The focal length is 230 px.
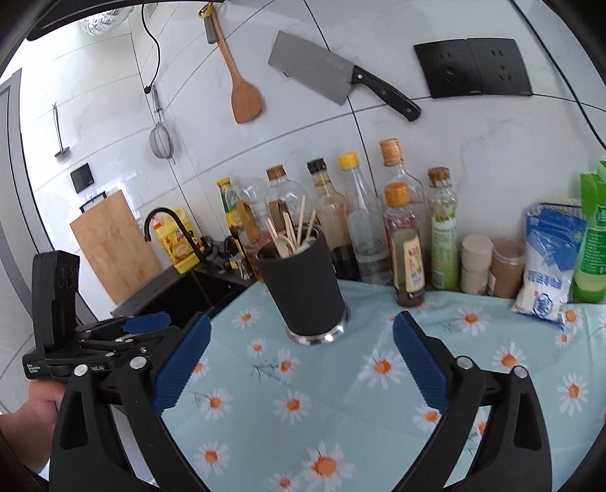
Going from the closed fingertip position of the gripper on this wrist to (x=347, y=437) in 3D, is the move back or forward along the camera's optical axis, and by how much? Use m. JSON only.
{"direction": "forward", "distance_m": 0.074}

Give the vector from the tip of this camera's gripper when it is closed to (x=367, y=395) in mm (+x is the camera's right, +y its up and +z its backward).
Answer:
(85, -146, -116)

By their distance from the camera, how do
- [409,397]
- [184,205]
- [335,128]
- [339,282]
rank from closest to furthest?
1. [409,397]
2. [335,128]
3. [339,282]
4. [184,205]

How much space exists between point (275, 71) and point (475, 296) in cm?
54.4

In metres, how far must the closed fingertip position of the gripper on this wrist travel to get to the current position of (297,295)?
0.192

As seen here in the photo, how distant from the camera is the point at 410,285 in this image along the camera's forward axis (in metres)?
0.325

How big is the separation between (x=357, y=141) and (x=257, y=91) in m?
0.247

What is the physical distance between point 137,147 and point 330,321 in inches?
36.73

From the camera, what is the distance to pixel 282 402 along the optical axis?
0.903 ft

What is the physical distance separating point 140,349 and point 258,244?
1.297 ft

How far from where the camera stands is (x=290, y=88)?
0.365 meters

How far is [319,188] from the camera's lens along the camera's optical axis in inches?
15.87

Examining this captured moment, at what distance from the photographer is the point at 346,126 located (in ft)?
1.169

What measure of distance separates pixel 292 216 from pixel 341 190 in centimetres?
10.8

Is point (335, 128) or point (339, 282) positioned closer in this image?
point (335, 128)

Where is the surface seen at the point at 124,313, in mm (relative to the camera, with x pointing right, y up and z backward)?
(-665, -235, -674)

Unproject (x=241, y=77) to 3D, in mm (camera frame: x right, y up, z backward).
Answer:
(-132, 387, -400)

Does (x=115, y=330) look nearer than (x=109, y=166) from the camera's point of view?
Yes

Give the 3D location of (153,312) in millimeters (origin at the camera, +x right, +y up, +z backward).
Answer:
(-545, -226, -724)

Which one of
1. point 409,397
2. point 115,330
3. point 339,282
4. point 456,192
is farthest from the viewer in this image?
point 339,282

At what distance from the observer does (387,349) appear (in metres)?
0.298

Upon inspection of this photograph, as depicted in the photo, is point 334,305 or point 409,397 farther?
point 334,305

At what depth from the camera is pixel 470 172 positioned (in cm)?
27.1

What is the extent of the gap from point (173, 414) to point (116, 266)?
0.633 metres

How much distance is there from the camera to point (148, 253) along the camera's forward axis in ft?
2.485

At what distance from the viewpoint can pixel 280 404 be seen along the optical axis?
0.896 feet

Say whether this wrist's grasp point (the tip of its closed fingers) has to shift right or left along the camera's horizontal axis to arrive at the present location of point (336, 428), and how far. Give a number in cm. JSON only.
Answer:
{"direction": "right", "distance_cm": 4.3}
